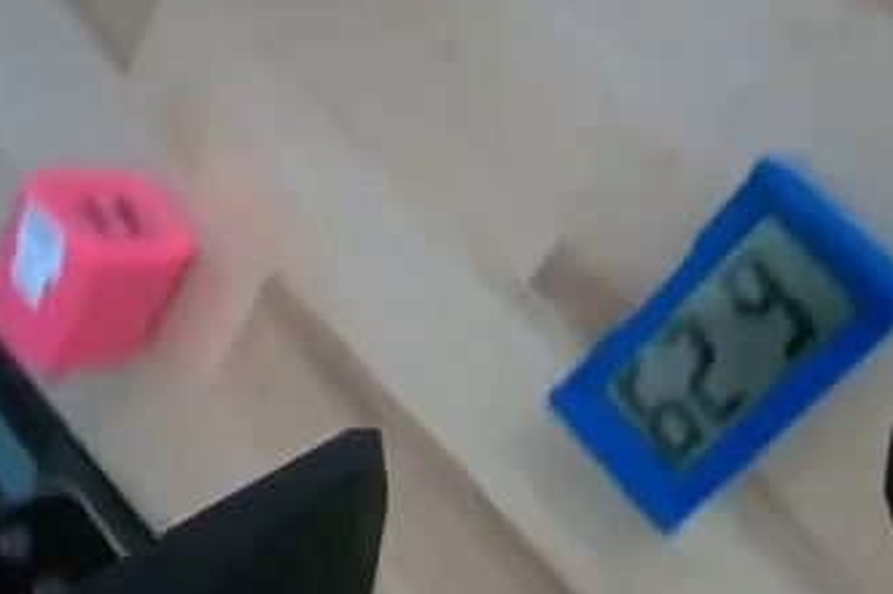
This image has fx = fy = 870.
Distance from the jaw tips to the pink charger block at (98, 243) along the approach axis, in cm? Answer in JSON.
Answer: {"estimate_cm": 10.0}
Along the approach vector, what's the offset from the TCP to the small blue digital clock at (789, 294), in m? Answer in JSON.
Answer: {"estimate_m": 0.043}
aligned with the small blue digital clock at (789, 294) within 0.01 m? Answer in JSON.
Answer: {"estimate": false}
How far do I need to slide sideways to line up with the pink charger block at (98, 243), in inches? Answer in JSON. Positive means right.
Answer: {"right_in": -4.8}
